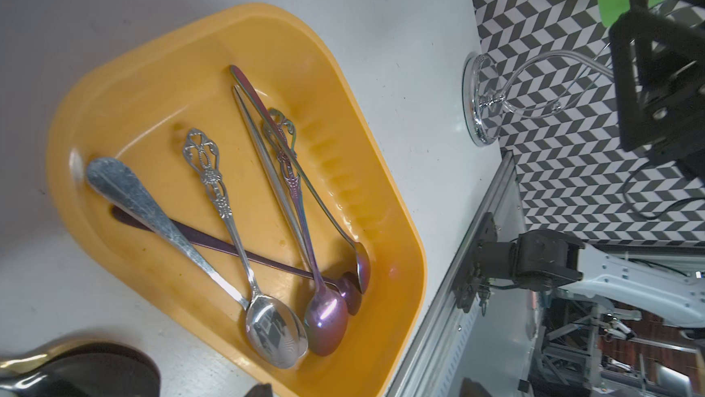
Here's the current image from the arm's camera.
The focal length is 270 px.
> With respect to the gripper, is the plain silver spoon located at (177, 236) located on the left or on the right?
left
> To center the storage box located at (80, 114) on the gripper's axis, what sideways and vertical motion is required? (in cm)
left by 10.4 cm; up by 7.9 cm
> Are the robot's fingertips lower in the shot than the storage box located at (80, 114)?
yes
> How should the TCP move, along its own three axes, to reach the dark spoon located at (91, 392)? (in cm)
left by 13.6 cm; down by 4.4 cm; forward by 2.9 cm
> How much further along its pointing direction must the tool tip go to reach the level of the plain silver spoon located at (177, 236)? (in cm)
9.0 cm
